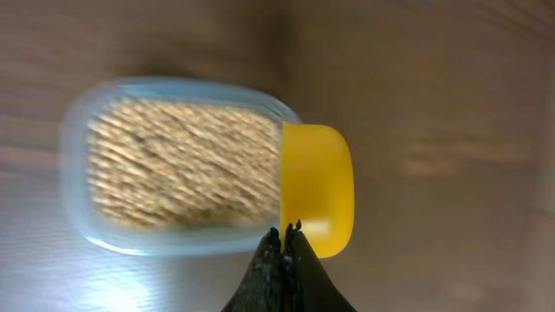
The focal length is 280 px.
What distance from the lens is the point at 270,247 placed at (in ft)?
0.263

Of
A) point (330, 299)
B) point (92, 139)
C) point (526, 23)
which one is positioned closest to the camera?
point (330, 299)

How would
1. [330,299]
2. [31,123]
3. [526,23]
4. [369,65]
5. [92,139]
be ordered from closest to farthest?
[330,299] < [92,139] < [31,123] < [369,65] < [526,23]

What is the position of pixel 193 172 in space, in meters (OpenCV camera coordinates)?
(-0.062, 0.013, 0.216)

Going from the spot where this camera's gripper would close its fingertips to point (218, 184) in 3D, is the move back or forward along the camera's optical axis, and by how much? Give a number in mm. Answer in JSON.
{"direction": "forward", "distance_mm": 131}

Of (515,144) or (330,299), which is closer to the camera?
(330,299)

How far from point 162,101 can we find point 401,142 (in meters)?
0.274

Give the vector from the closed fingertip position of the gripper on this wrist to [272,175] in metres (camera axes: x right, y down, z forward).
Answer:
(-0.002, -0.017, 0.140)

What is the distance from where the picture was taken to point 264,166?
23.3 centimetres

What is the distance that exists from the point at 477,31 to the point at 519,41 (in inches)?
3.25

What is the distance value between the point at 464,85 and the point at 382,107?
0.133 m

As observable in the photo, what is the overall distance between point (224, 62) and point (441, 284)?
41.0 cm

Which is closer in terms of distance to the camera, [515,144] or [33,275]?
[33,275]

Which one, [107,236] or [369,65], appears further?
[369,65]

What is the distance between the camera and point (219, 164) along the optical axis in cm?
22.4

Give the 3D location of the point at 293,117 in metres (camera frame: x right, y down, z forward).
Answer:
(0.015, -0.029, 0.220)

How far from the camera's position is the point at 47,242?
235 millimetres

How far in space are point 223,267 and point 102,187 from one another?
14.9 cm

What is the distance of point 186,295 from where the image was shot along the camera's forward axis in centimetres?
27.8

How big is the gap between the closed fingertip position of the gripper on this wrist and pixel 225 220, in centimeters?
14.0

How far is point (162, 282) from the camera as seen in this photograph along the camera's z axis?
10.59 inches

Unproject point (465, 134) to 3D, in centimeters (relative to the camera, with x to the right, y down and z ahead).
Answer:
(25.5, -2.6, 37.4)

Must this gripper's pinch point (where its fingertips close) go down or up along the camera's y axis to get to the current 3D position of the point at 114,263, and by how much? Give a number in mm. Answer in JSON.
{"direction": "down", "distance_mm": 64}

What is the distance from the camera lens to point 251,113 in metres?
0.223

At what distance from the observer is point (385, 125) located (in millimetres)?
330

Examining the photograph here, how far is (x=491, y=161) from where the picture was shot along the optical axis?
0.397 meters

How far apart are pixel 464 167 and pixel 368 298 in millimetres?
218
